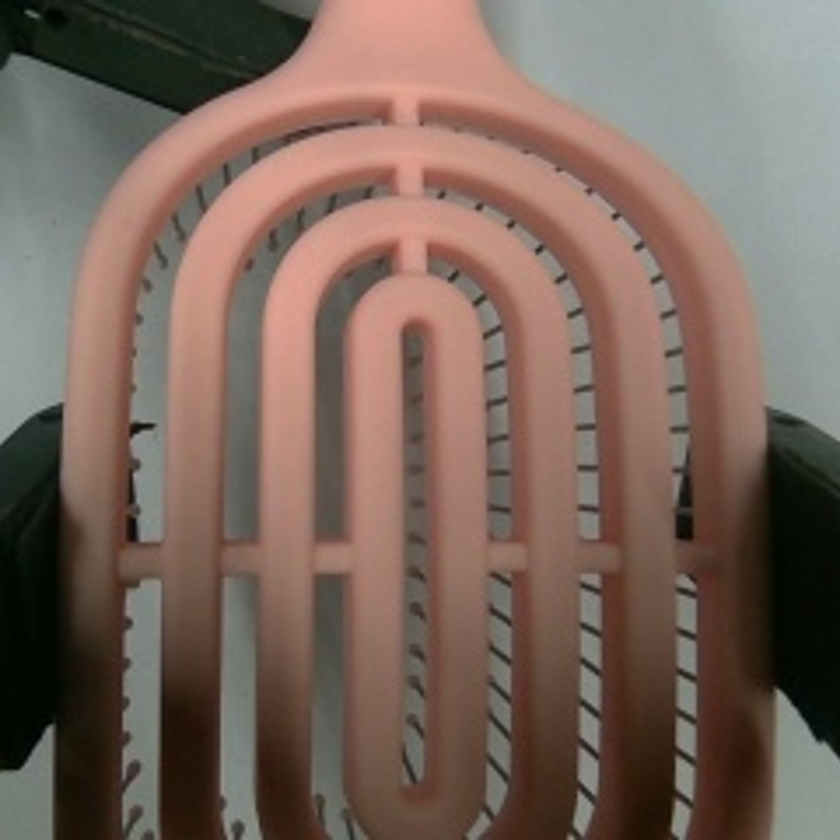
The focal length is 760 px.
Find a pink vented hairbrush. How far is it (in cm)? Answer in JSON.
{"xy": [390, 516], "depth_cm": 7.2}
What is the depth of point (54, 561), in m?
0.07
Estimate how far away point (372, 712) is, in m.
0.07
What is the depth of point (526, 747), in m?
0.07
